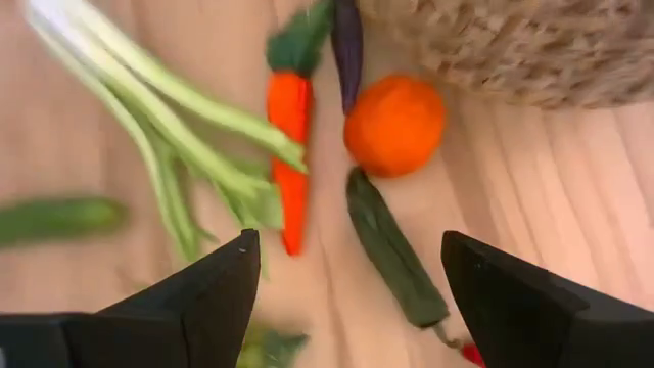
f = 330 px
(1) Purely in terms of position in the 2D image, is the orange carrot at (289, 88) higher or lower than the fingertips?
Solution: higher
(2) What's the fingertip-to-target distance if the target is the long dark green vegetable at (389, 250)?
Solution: about 16.1 cm
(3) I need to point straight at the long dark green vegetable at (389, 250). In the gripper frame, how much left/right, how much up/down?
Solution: right 4.2 cm, down 8.4 cm
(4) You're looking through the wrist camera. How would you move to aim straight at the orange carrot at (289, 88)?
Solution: left 3.8 cm, up 3.5 cm
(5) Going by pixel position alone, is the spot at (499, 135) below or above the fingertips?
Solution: above
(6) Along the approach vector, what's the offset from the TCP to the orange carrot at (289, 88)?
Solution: about 18.8 cm
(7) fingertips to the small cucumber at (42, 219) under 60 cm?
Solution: yep
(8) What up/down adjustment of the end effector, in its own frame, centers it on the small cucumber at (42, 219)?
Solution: down 6.2 cm
